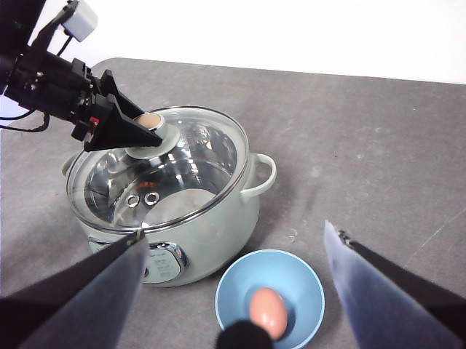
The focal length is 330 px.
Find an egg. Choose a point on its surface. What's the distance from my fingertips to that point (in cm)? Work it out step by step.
Where the fingertips would meet: pixel (238, 236), depth ≈ 13.4 cm
Egg: pixel (267, 309), depth ≈ 36.9 cm
Ahead = object depth − fingertip depth = 36.9 − 13.4 = 23.5 cm
Right of the fingertips ≈ 3.2 cm
Down from the fingertips ≈ 12.7 cm
Straight-line distance = √(ahead² + right² + down²) = √(23.5² + 3.2² + 12.7²) = 26.9 cm
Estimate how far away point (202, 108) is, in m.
0.48
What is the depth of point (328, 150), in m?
0.60
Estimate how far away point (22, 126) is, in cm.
80.2
